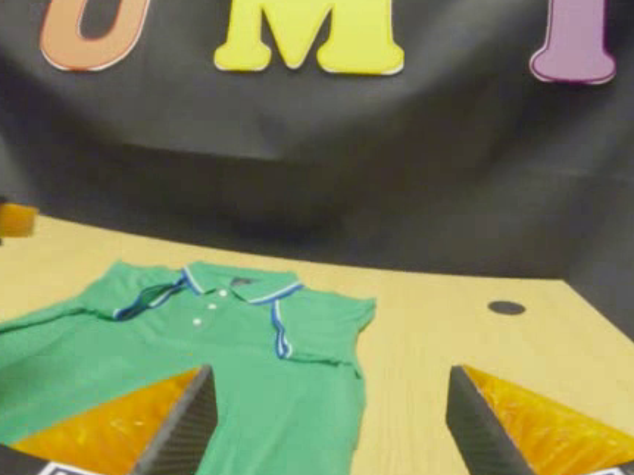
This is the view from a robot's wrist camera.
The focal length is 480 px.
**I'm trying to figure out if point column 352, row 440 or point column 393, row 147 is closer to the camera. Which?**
point column 352, row 440

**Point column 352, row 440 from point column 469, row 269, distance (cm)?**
48.1

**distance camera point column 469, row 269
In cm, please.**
75.7

